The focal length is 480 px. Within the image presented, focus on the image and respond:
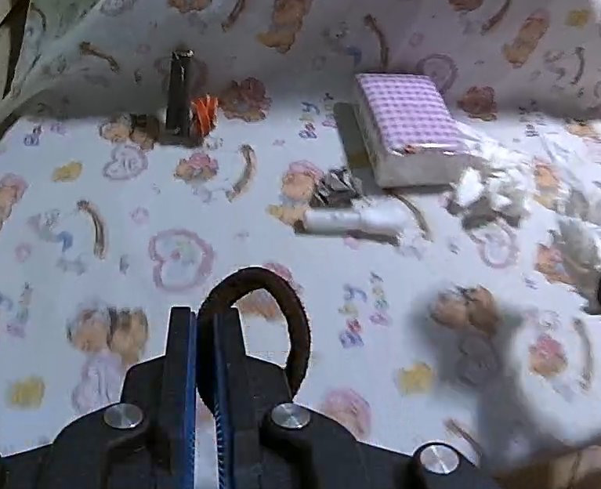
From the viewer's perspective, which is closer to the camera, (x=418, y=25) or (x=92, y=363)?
(x=92, y=363)

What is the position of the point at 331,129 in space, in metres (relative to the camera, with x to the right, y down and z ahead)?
(0.020, -0.069, 0.290)

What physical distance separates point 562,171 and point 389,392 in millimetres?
203

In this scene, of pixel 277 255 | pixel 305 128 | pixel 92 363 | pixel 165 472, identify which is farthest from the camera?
pixel 305 128

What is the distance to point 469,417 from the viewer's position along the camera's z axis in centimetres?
19.5

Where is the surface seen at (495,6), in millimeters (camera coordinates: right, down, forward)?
(131, -142, 260)

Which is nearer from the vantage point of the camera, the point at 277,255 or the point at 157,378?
the point at 157,378

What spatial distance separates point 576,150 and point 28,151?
37.3 cm

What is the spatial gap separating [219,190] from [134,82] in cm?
8.7

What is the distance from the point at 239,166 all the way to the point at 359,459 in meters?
0.210

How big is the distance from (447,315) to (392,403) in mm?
53

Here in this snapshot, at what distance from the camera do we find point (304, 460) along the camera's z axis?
7.5cm

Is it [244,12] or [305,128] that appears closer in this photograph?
[244,12]

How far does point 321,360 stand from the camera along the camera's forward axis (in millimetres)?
204

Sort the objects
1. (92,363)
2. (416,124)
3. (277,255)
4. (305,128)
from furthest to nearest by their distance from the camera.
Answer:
(305,128) > (416,124) > (277,255) > (92,363)

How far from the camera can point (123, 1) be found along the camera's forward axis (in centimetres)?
21.9

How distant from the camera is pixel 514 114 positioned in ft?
1.064

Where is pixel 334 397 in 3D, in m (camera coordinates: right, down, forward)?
(0.016, 0.064, 0.195)

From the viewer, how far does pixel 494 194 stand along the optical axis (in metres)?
0.255

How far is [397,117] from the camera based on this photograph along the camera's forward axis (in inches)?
10.19

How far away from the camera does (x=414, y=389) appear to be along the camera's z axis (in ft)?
0.659

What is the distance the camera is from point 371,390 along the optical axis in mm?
199

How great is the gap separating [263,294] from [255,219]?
0.043 m
